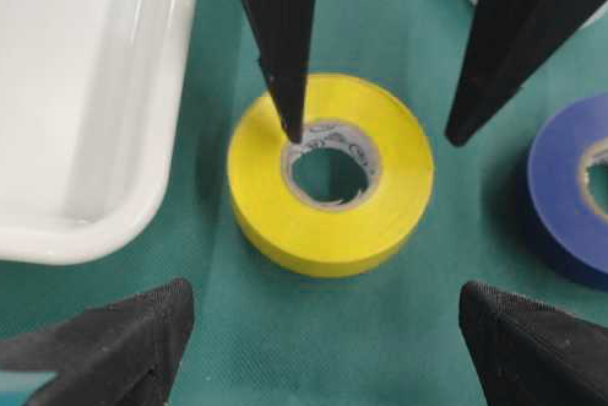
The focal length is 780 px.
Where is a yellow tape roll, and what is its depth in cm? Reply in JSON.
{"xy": [318, 239], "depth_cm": 26.7}
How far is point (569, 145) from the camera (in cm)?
28.7
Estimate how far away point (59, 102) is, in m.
0.293
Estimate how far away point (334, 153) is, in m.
0.298
